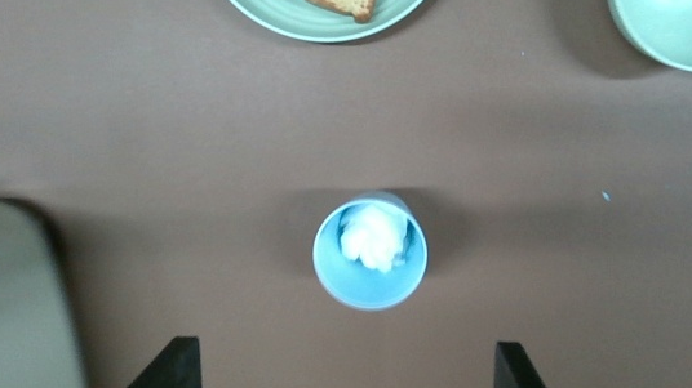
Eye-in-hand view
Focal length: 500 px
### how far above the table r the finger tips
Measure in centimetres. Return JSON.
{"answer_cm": 26}

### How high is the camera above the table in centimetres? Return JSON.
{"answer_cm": 40}

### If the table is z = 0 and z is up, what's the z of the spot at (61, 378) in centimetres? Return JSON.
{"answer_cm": 4}

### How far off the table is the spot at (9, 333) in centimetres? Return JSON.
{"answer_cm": 8}

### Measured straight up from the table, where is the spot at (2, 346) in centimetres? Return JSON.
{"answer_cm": 9}

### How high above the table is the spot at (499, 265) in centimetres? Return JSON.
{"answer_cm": 0}

